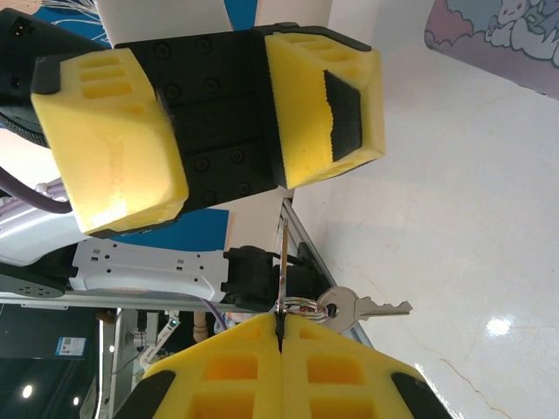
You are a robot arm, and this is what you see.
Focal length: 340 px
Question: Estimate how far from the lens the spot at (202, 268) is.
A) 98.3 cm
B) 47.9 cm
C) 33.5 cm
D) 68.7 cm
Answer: B

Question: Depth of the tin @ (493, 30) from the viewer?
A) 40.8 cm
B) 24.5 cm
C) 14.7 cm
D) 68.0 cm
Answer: C

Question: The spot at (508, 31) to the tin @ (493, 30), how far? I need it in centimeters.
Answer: 0.9 cm

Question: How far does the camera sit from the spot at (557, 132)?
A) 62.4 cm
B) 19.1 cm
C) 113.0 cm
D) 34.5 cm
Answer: B

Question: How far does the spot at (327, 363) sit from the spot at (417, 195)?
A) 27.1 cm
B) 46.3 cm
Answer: A

